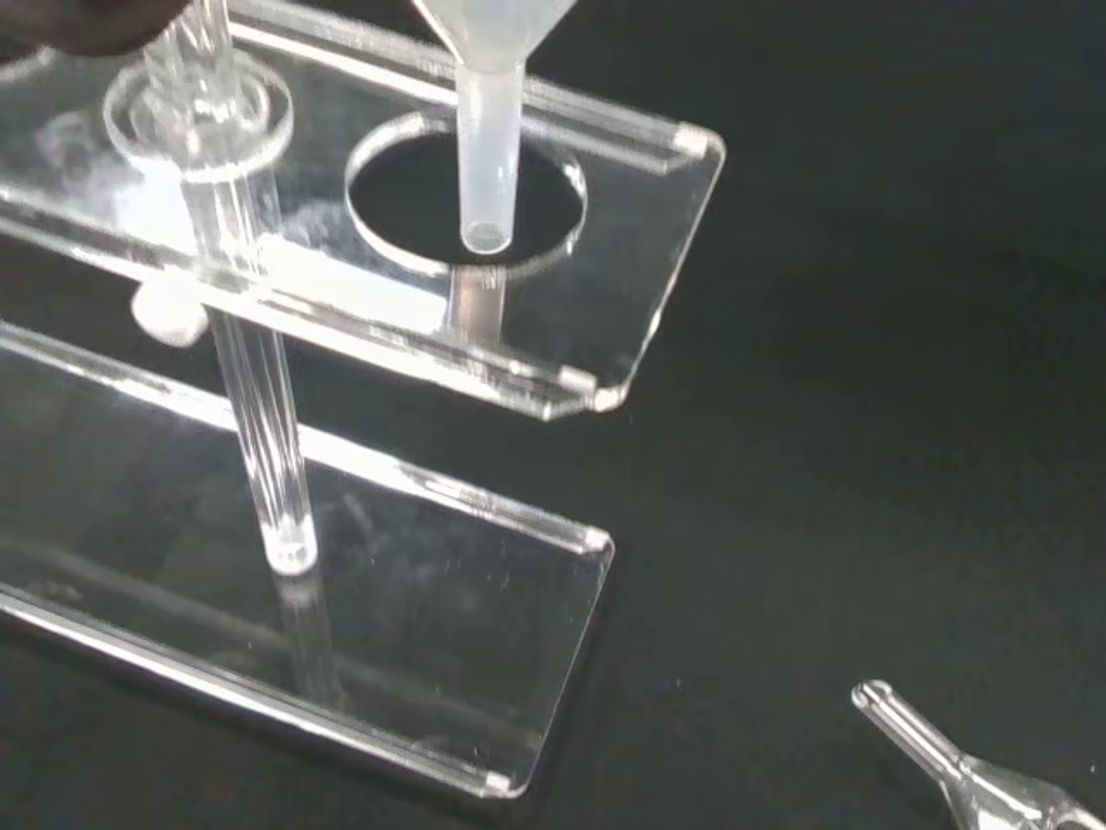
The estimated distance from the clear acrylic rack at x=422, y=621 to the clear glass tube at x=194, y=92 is 19 cm.
